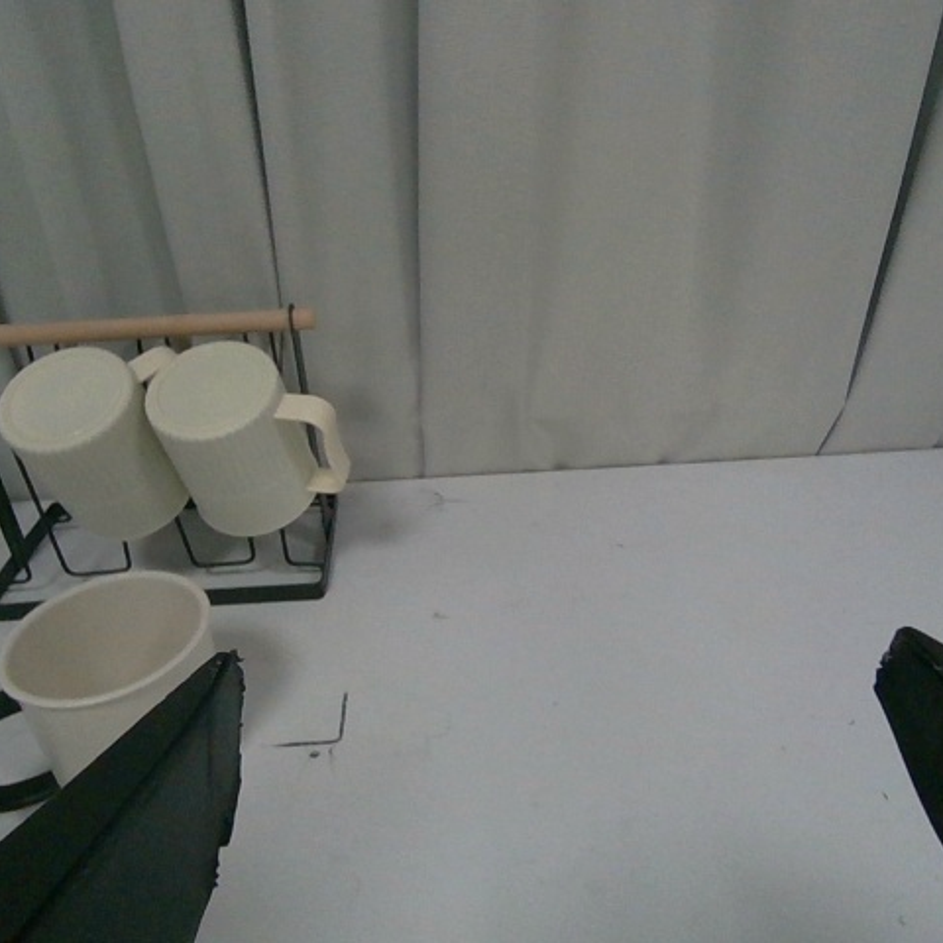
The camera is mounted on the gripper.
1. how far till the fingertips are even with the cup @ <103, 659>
23.1 cm.
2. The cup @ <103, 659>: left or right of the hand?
Left.
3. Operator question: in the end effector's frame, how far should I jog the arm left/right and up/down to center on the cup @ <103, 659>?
Left: 20.0 cm, down: 21.6 cm.
